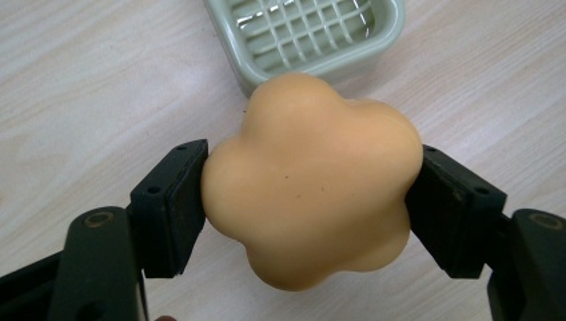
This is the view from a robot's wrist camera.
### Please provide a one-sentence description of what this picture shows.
Two black gripper fingers are positioned on either side of a smooth, pale orange, flower-shaped object above a light wood-grain surface, with a pale green container with a grid-like base partly visible behind it.

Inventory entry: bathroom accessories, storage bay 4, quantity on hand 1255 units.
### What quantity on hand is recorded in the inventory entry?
1255 units

### Checking: how far is the lobed orange soap at <310, 181> from my camera right now?
~7.7 cm.

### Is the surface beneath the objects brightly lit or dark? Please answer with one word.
Bright

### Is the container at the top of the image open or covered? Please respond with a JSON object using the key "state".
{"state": "open"}

